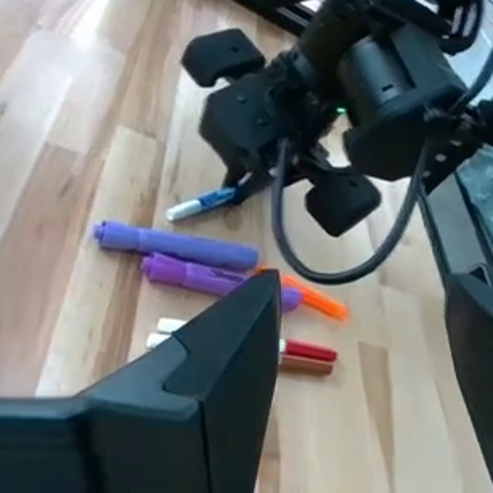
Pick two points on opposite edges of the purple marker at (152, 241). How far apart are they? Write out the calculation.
True size ≈ 12.1 cm
Edge pixels: (93, 232), (258, 259)
Size in the image = √((258 − 93)² + (259 − 232)²) = 167 px
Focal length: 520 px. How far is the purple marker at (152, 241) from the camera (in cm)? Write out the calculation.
Distance from the camera = focal length × true size / size in the image = 520 × 12.1 / 167 = 37.7 cm
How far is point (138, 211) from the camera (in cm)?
38.9
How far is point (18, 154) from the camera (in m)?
0.359
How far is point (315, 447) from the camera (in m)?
0.346
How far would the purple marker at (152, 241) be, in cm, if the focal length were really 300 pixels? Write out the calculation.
Distance from the camera = focal length × true size / size in the image = 300 × 12.1 / 167 = 21.7 cm
